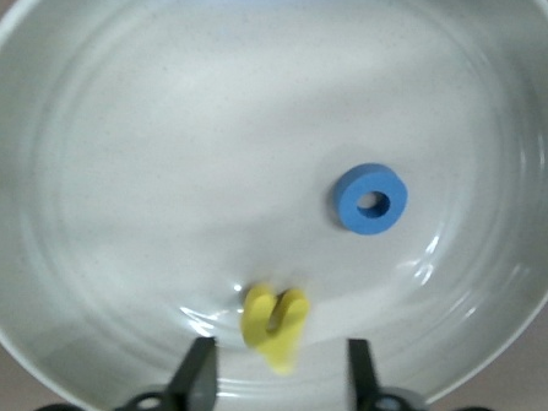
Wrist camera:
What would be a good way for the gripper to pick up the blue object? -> Pinch it across its outer sides.
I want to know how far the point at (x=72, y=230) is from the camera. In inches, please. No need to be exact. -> 6 inches
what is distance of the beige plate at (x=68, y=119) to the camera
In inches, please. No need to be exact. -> 6 inches
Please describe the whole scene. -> A large, shiny, pale round dish or bowl fills most of the view. Inside it are a blue ring and a small yellow piece with two rounded lobes and a narrower end. Two dark gripper fingers reach in from the bottom edge.
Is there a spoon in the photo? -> No, there isn't.
